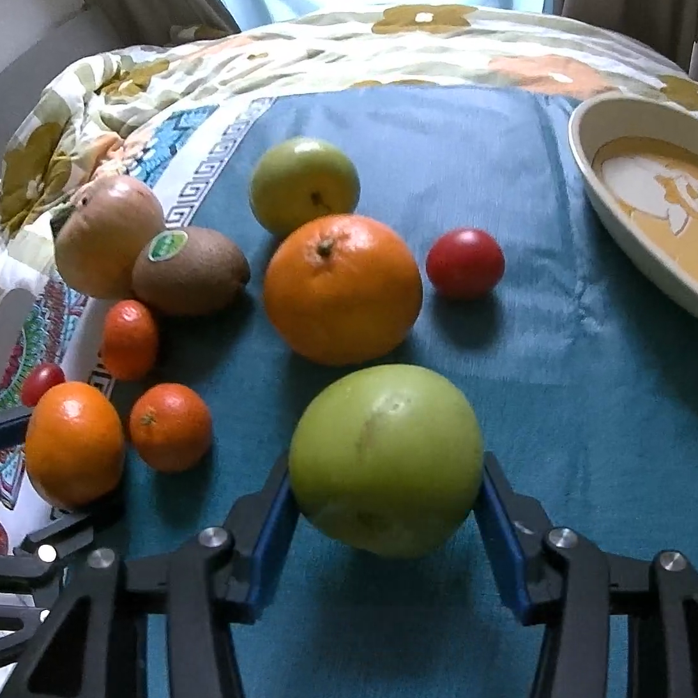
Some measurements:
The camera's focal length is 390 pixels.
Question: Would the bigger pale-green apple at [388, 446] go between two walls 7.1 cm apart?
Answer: yes

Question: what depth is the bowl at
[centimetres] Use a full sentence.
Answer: The camera sees the bowl at a depth of 18.8 cm.

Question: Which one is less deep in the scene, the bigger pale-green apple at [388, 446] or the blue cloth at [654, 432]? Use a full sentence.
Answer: In this photo, of the bigger pale-green apple at [388, 446] and the blue cloth at [654, 432], the one closer to the camera is the bigger pale-green apple.

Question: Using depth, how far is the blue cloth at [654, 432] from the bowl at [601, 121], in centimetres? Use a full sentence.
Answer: A straight line from the blue cloth at [654, 432] to the bowl at [601, 121] would be 19.4 cm long.

